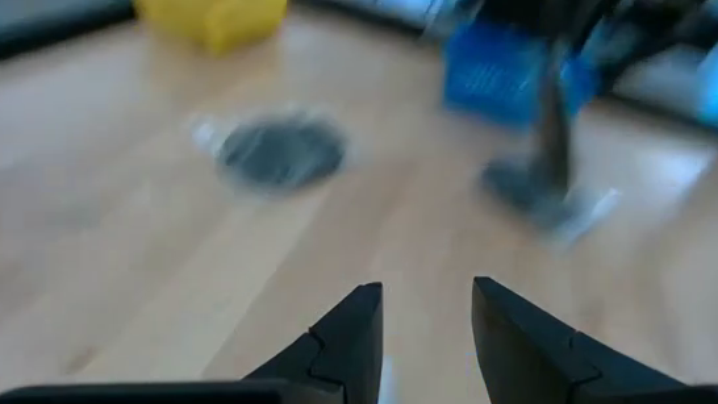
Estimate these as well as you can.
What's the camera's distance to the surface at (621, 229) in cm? 33 cm.
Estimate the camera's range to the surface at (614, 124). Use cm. 49 cm.
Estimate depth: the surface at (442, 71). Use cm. 52 cm.
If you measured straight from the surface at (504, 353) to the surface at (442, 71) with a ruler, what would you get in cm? 49 cm.
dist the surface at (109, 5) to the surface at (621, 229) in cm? 54 cm.
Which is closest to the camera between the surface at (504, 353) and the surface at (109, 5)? The surface at (504, 353).
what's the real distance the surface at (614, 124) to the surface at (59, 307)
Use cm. 55 cm.
